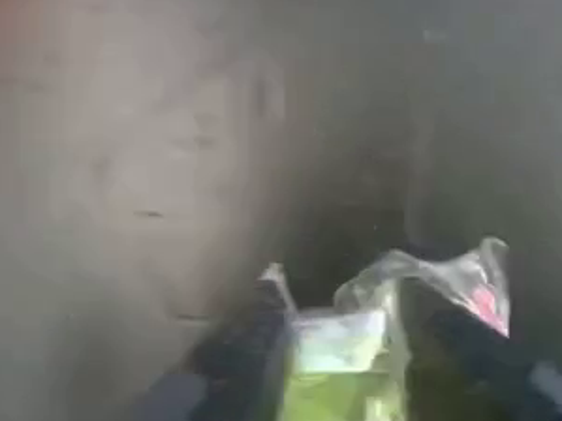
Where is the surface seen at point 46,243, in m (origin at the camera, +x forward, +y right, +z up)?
(0.120, -0.047, -0.007)

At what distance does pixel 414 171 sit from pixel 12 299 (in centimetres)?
8.3

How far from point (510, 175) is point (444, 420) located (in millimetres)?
58

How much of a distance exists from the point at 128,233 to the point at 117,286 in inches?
0.42

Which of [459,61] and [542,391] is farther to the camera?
[459,61]

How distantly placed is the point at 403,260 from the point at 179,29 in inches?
2.45

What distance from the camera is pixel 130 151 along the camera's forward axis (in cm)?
11.9

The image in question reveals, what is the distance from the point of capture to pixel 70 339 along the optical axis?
0.393 ft

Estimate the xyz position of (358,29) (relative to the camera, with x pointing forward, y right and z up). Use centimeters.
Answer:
(11.7, 1.5, 3.5)

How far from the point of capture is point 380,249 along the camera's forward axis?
0.385ft

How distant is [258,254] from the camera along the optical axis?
11.8 centimetres

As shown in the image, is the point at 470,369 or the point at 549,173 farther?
the point at 549,173

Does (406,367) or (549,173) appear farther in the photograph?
(549,173)

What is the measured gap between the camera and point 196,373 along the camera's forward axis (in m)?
0.071

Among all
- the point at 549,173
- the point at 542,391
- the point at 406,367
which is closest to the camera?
the point at 542,391

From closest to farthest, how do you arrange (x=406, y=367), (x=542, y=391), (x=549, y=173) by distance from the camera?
(x=542, y=391), (x=406, y=367), (x=549, y=173)

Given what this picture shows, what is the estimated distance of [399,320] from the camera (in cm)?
9.3

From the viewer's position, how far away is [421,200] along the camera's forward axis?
0.384 feet

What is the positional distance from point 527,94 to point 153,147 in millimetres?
72

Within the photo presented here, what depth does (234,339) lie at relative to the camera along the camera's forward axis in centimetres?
8.0

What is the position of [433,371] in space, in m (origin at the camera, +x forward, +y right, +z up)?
(0.077, 0.019, -0.020)

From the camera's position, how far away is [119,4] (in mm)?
119

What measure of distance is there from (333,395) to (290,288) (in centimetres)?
2.5
